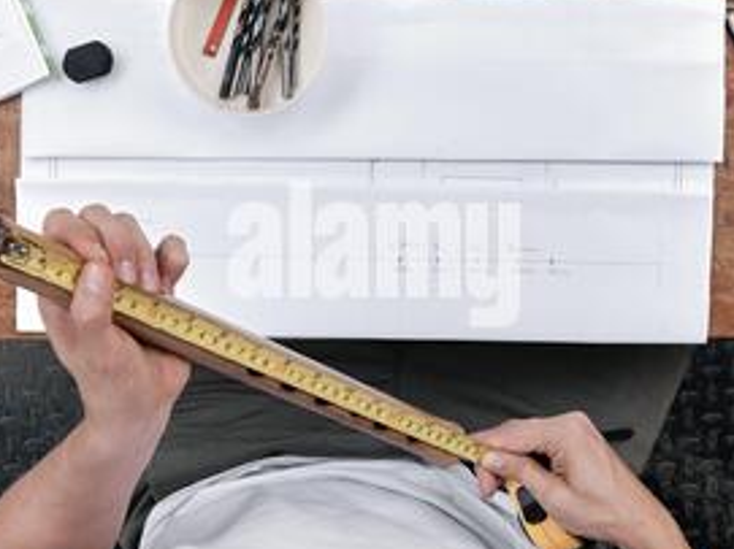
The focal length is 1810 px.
### Depth to the white blueprint paper at (407, 77), please.
Close to 1.42 m.

### Depth to the yellow measuring tape at (250, 363), please.
Close to 1.30 m.

### Depth to the surface at (488, 4), please.
Close to 1.41 m.

### Depth to the surface at (17, 120), please.
Close to 1.42 m.

### Depth to the surface at (342, 352), please.
Close to 1.52 m.

### Depth to the surface at (432, 279), please.
Close to 1.44 m.

### what is distance between the white blueprint paper at (407, 77) and the yellow measuring tape at (250, 363)
Looks like 0.28 m.

